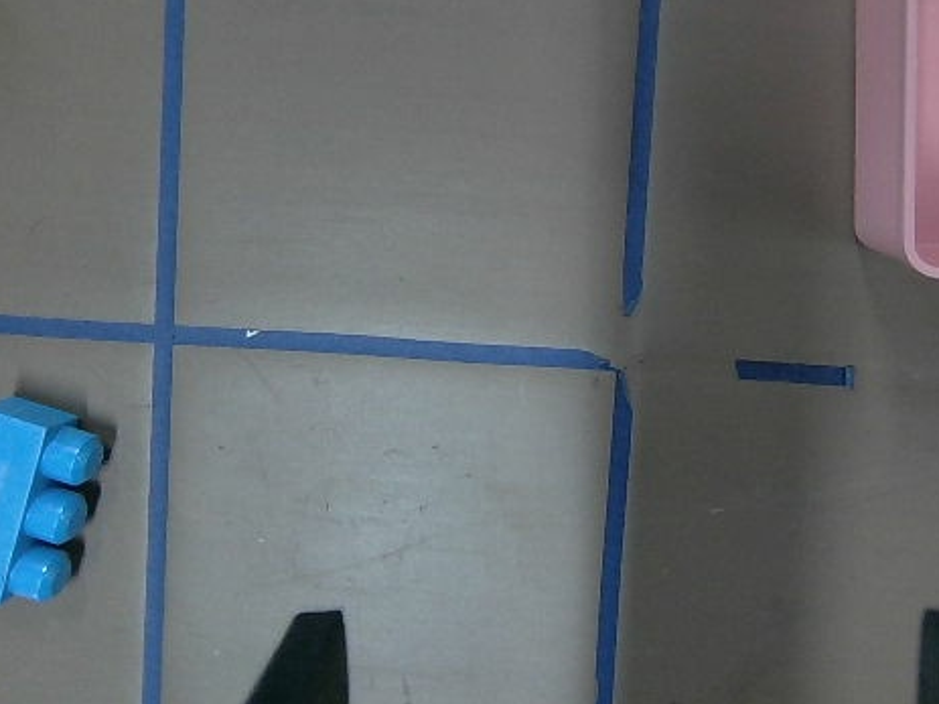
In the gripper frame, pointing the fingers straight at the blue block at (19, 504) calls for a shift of 28.5 centimeters left and 8.3 centimeters down.
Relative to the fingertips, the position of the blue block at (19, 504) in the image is higher.
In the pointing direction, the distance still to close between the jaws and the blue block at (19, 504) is 29.3 centimeters.
